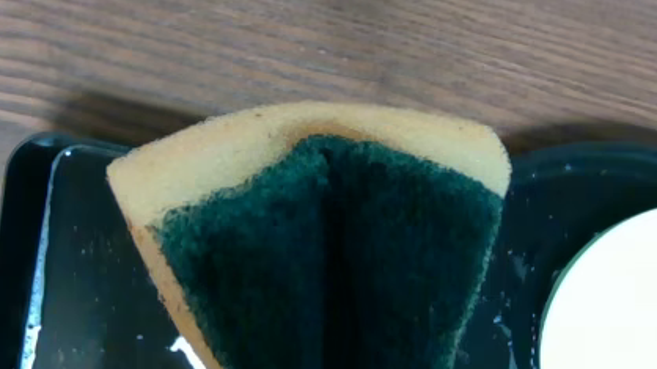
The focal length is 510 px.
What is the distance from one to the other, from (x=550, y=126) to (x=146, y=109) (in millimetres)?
253

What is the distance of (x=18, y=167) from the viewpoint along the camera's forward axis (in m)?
0.297

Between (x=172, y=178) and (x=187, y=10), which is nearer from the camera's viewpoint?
(x=172, y=178)

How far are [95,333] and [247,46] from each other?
0.660 ft

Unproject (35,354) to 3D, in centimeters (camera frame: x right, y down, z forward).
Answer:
(-18.3, 10.6, 31.4)

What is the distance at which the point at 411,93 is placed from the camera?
32.0 centimetres

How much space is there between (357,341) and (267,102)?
25.9cm

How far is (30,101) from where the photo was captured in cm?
30.2

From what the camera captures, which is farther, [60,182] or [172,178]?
[60,182]

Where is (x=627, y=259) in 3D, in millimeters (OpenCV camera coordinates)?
(199, 50, 332)

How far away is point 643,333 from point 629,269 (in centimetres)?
4.9

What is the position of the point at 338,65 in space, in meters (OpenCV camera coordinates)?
(0.006, -0.073, 0.315)

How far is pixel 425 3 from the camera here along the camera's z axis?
1.034 ft

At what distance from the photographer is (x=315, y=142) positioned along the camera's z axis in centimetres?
6.8

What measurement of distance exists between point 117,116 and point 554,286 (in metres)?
0.297

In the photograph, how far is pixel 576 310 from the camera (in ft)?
1.093

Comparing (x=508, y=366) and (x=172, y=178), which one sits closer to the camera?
(x=172, y=178)

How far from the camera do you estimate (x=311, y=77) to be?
315mm

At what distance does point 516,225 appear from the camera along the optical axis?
328mm

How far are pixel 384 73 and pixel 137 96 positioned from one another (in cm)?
14.9

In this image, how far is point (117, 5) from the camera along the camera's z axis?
11.88 inches
